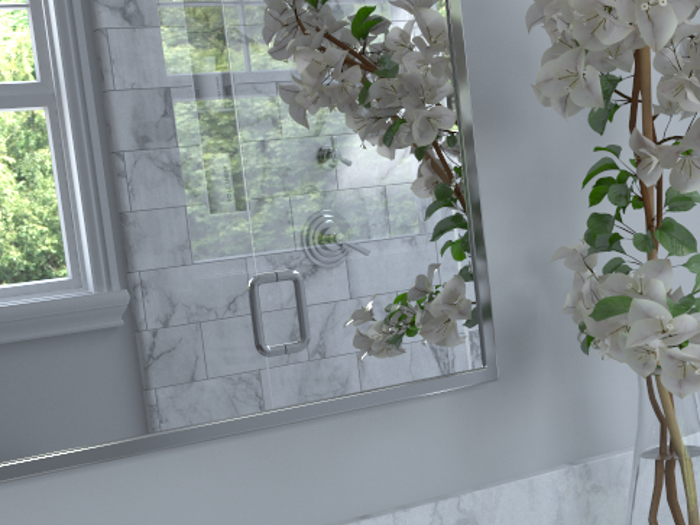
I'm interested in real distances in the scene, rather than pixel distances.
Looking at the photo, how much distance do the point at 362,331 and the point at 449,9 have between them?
34 centimetres

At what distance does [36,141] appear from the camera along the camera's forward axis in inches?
43.6

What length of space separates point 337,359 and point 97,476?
0.25 meters

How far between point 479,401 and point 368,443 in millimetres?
141

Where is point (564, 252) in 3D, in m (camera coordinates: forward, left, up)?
(1.32, -0.22, 0.01)

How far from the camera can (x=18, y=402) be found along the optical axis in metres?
1.10

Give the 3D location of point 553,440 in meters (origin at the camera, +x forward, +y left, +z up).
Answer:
(1.40, -0.23, -0.20)

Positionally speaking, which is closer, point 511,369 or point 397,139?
point 397,139

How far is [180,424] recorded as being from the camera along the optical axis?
116cm

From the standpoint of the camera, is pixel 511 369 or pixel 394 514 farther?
pixel 511 369

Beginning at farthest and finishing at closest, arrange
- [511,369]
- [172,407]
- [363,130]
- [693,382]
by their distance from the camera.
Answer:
[511,369]
[363,130]
[172,407]
[693,382]

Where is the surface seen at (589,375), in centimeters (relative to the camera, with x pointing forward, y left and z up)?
(143, -27, -13)

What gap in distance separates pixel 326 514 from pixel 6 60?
20.4 inches

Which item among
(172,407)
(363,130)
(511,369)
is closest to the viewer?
(172,407)

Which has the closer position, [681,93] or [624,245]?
[681,93]

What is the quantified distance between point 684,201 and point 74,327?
57cm

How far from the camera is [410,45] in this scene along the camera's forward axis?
1.29 m

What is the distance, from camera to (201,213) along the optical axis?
1.18m

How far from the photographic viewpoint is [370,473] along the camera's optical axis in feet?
4.23

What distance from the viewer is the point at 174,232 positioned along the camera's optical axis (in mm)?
1166

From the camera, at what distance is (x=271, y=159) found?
121 cm

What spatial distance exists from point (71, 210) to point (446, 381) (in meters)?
0.41

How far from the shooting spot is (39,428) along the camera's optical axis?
1104 mm
